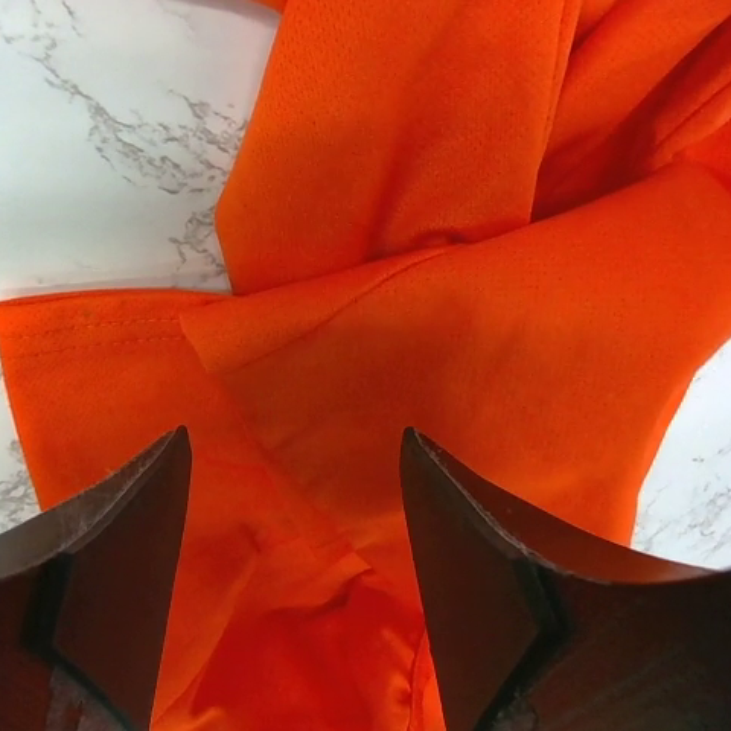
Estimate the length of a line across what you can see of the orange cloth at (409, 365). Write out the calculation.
Actual span ≈ 17.6 cm
Opposite edges: (3, 365), (698, 365)
Apparent span = 698 - 3 = 695 px
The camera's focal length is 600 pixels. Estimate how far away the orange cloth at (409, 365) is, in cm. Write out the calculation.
Depth = focal length · actual span / apparent span = 600 · 17.6 / 695 = 15.2 cm
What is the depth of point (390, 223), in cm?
14.7
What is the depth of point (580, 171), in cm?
16.4
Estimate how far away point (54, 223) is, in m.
0.147
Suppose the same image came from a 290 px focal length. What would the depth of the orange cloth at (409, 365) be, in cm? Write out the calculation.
Depth = focal length · actual span / apparent span = 290 · 17.6 / 695 = 7.3 cm
